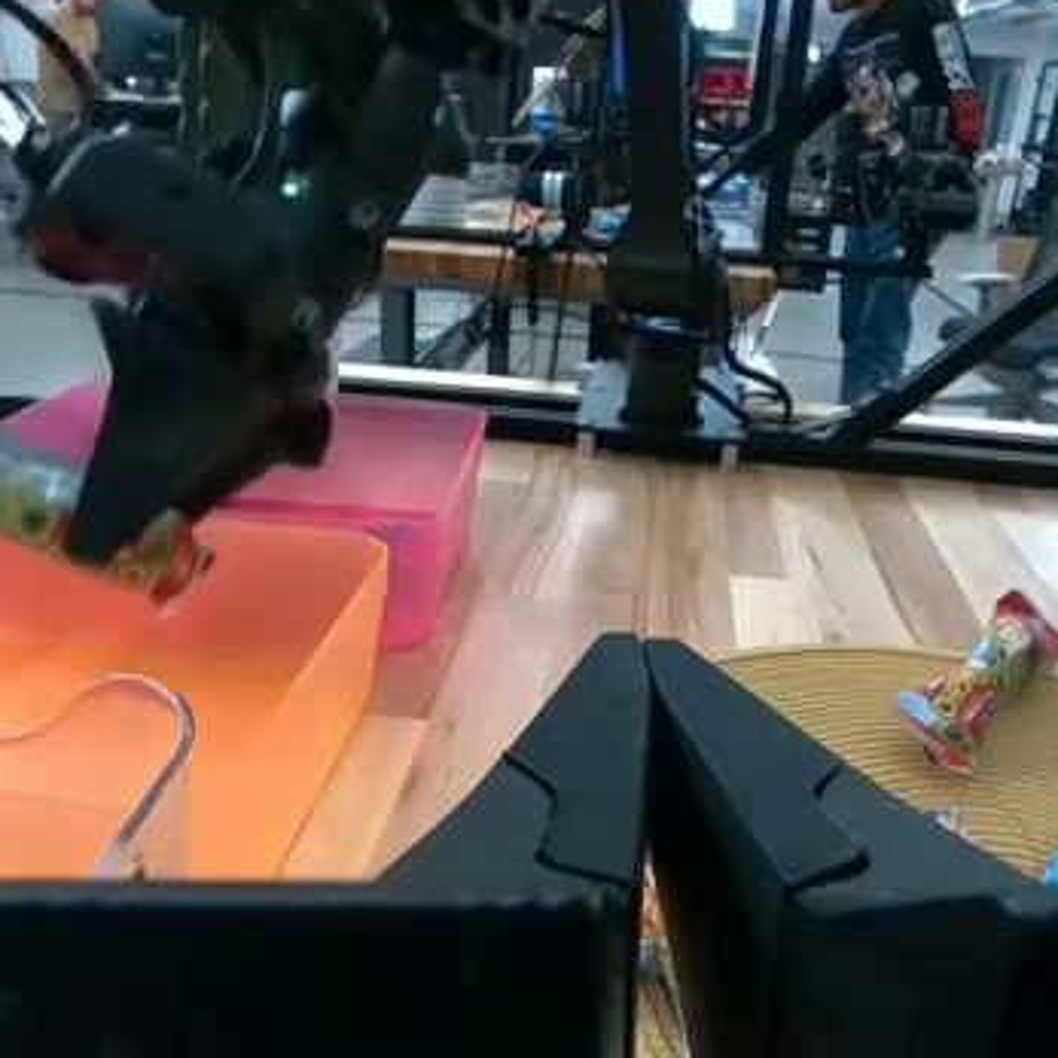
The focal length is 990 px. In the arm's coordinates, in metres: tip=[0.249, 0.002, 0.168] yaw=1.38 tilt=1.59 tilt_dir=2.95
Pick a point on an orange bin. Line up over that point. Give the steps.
Orange bin: pixel (44, 693)
Where the gripper would land: below the picture
Error right in the picture ≈ -0.221 m
Error up in the picture ≈ 0.267 m
Picture right, in the arm's axes = (cos(yaw), sin(yaw)) = (cos(1.38), sin(1.38)) = (0.190, 0.982)
Picture up, in the arm's axes = (-sin(yaw), cos(yaw)) = (-0.982, 0.190)
Move = error right · picture right + error up · picture up = -0.221 · (0.190, 0.982) + 0.267 · (-0.982, 0.190) = (-0.304, -0.166) m
New position = tip + move = (0.249, 0.002) + (-0.304, -0.166) = (-0.055, -0.164) m
Length of the move = √((-0.304)² + (-0.166)²) = 0.346 m
Already lined up (within 0.02 m)? 0.346 ≥ 0.02, so no
